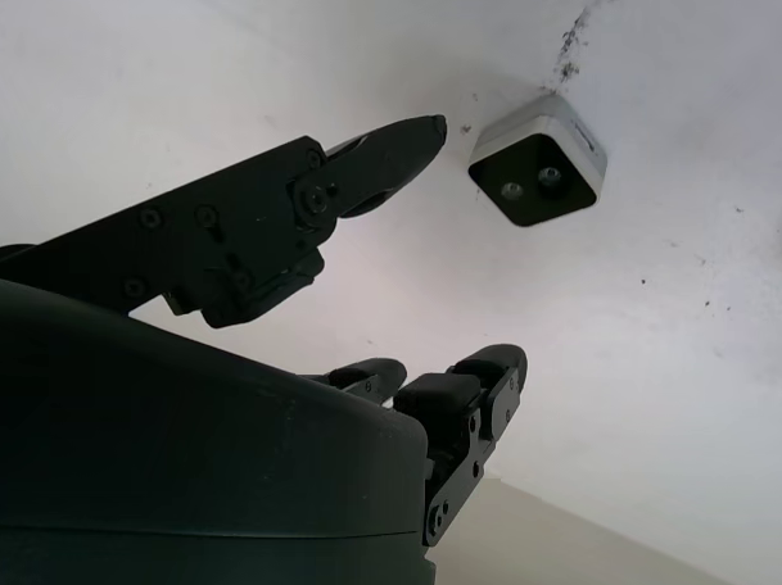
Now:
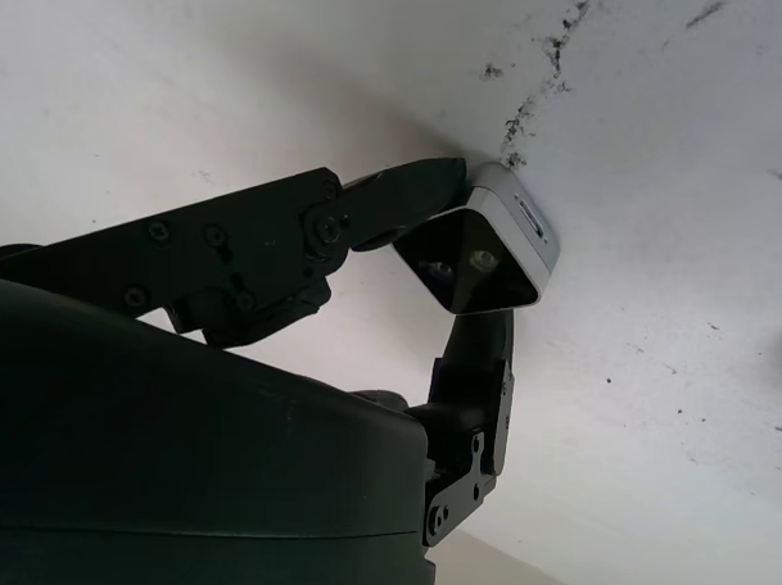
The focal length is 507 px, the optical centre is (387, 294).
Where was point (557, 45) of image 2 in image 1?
out of view
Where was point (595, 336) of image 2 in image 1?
[632, 237]
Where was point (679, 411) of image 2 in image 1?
[707, 303]
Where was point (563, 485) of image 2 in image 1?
[594, 404]
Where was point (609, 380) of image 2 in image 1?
[643, 281]
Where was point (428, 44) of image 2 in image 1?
out of view
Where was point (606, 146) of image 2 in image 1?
[650, 48]
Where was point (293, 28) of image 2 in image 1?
out of view
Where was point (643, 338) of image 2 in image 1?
[676, 231]
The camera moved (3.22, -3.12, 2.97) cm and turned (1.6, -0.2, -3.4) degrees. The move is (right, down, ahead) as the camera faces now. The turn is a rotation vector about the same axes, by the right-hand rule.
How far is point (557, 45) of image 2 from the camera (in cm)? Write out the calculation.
In image 1: out of view, so can't triangulate
Depth by eye ≈ 12.3 cm
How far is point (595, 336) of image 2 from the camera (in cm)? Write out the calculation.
In image 1: (632, 237)
Lens distortion: small
Without the rotation = (632, 237) rotated by (-1.6, 0.2, 3.4) degrees = (636, 266)
Parallax in y = 266 - 336 = -70 px
Pixels from centre = 266 - 294 = -28 px
Depth = (focal length * move down - pixels from centre * move ahead) / parallax = (507 * (-3.12) - (-28) * 2.97) / (-70) = (-1581.84 - (-83.16)) / (-70) = -1498.68 / (-70) = 21.4 cm
